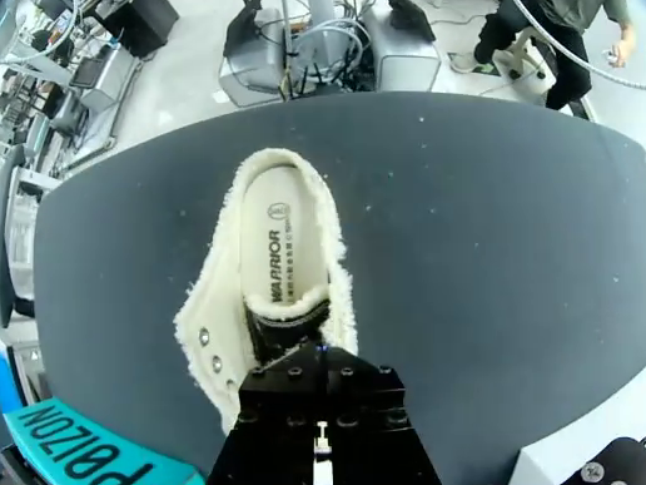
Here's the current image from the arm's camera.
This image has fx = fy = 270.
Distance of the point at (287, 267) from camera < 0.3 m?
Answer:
Yes.
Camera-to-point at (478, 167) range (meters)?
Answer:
Roughly 0.199 m.
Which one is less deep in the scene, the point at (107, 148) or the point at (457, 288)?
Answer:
The point at (457, 288).
